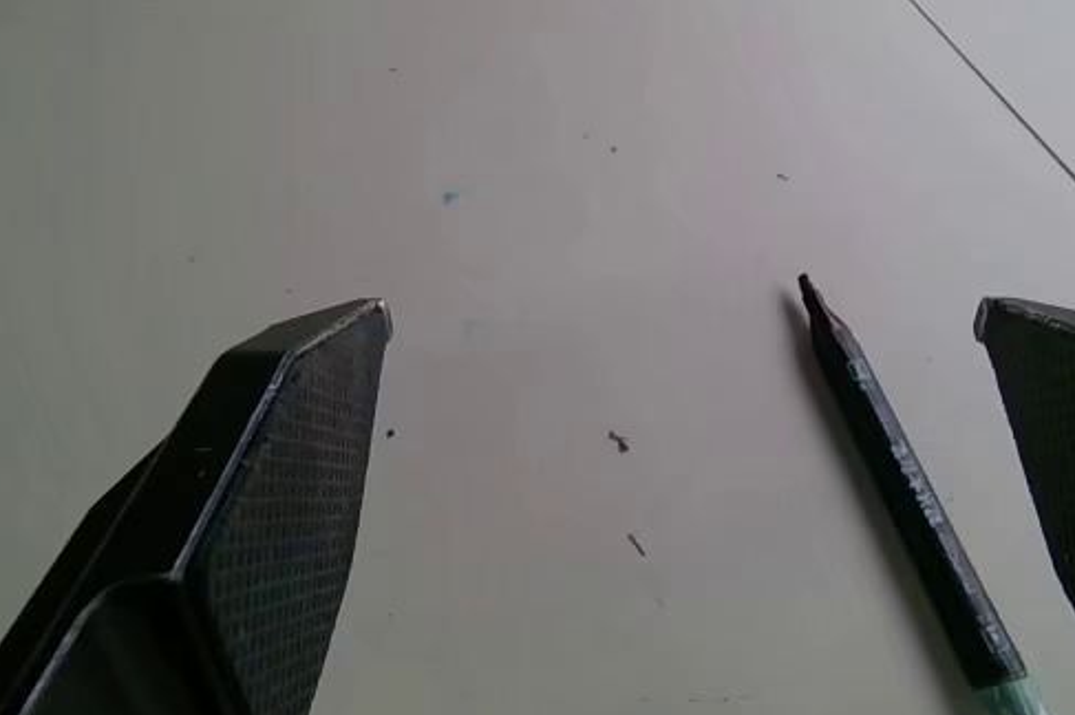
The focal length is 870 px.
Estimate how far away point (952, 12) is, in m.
0.34
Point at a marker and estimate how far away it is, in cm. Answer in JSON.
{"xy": [985, 649], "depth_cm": 18.7}
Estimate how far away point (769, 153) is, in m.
0.27
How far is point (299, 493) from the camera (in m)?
0.07
